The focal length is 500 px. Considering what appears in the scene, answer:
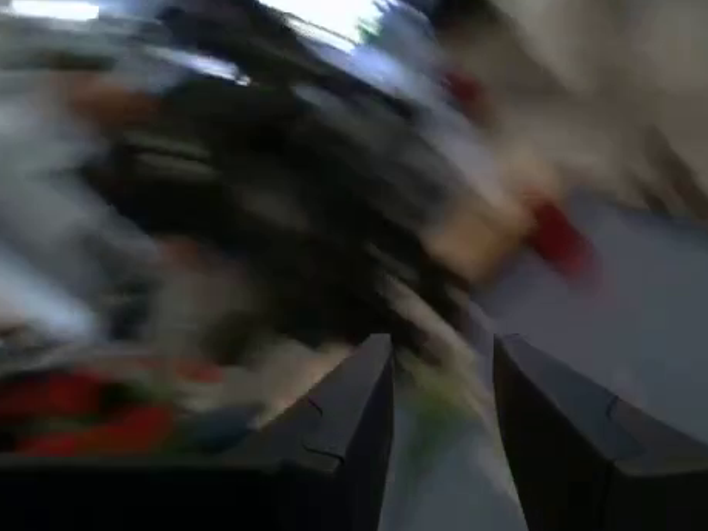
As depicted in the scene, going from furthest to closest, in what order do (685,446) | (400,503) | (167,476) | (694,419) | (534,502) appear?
1. (400,503)
2. (694,419)
3. (534,502)
4. (685,446)
5. (167,476)

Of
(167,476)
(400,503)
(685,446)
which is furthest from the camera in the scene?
(400,503)

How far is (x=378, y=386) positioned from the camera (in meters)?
0.080

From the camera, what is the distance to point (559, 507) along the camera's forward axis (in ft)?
0.236

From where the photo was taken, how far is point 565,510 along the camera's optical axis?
69mm

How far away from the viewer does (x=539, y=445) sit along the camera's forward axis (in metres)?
0.078

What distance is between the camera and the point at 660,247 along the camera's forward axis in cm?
51.5

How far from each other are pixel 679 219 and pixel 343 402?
0.579m

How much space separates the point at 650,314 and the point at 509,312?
17.2 cm

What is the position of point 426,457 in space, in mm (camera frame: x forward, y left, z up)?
(566, -84, -220)

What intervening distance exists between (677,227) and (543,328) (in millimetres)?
182

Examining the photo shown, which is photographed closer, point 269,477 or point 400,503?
point 269,477

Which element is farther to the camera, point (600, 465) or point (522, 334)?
point (522, 334)

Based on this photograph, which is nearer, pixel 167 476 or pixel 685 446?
pixel 167 476

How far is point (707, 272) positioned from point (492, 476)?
293 mm

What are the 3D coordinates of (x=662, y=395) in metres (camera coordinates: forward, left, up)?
(0.420, -0.274, -0.116)

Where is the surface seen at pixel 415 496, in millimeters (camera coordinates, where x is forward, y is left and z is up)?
(544, -68, -253)

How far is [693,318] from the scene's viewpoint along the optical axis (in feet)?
1.453

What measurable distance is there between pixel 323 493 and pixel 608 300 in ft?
1.796

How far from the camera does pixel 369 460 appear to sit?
77mm

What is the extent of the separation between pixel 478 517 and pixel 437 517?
5.0cm

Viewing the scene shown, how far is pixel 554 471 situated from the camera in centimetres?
7.3

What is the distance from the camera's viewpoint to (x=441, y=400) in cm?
60.4
